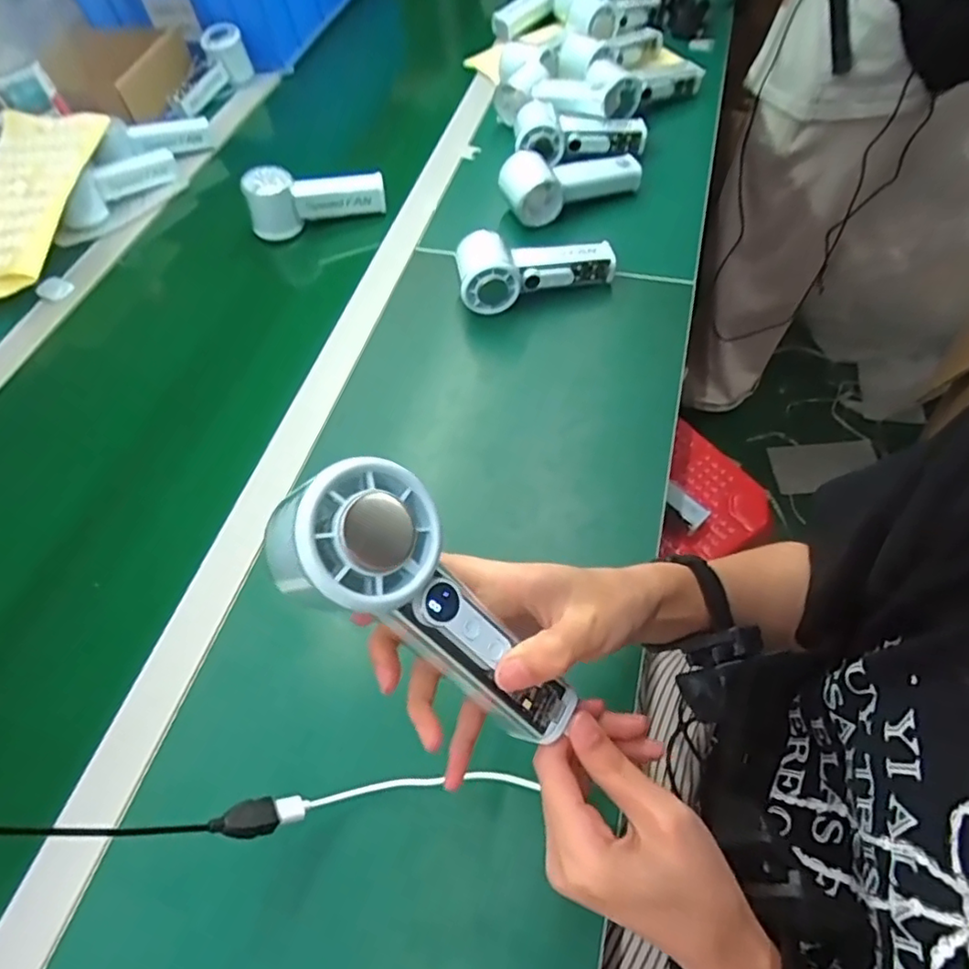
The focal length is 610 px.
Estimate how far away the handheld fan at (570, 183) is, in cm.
66.2
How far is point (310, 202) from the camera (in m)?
0.668
